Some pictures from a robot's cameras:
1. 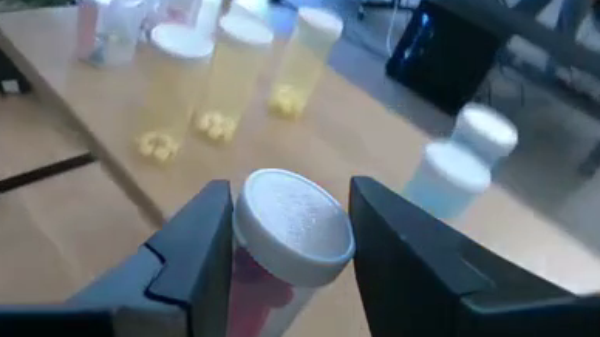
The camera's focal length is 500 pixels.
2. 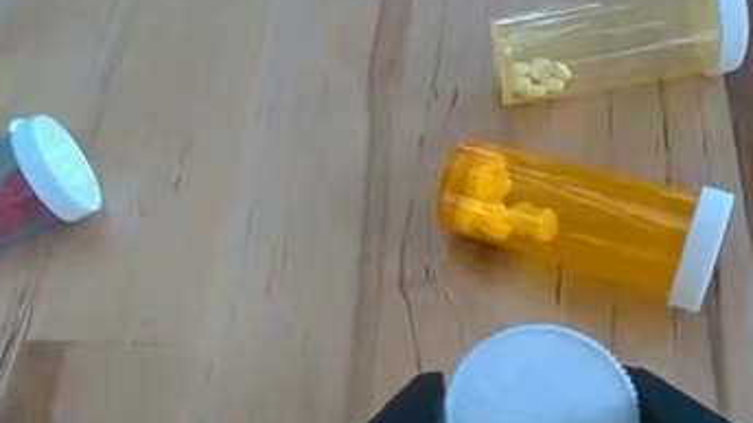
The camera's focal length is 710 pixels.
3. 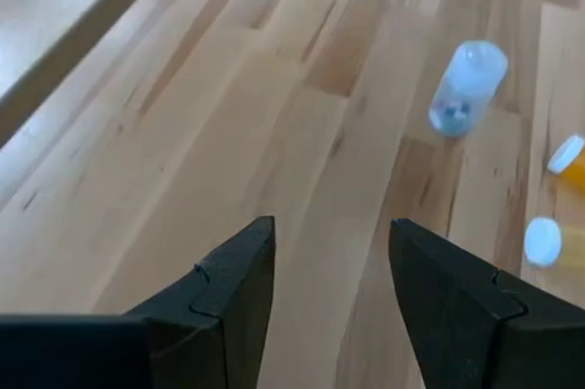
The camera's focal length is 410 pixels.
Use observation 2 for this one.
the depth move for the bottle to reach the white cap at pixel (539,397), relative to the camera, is closer
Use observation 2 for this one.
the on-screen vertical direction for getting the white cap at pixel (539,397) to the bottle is up
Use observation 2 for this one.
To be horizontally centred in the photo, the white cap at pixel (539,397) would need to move left.
